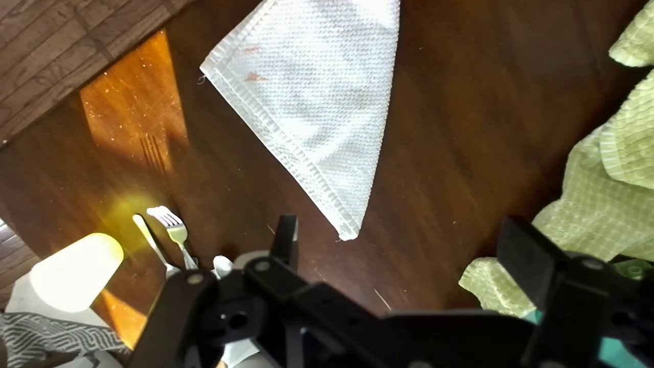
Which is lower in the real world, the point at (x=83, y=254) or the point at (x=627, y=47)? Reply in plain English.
Of the point at (x=83, y=254) and the point at (x=627, y=47), the point at (x=627, y=47) is lower.
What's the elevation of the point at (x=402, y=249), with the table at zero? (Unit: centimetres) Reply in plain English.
The point at (x=402, y=249) is 0.0 centimetres above the table.
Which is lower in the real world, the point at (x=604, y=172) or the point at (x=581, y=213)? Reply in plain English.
Of the point at (x=604, y=172) and the point at (x=581, y=213), the point at (x=604, y=172) is lower.
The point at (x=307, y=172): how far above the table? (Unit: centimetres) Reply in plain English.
Relative to the table, the height of the point at (x=307, y=172) is 0.0 centimetres.
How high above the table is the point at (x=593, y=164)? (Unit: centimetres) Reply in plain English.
Measured up from the table, the point at (x=593, y=164) is at 1.7 centimetres.
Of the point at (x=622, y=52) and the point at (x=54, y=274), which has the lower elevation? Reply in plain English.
The one that's lower is the point at (x=622, y=52).
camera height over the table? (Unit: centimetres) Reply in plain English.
The lens's height over the table is 40.9 centimetres.
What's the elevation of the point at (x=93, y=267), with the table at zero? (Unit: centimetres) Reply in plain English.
Relative to the table, the height of the point at (x=93, y=267) is 5.6 centimetres.
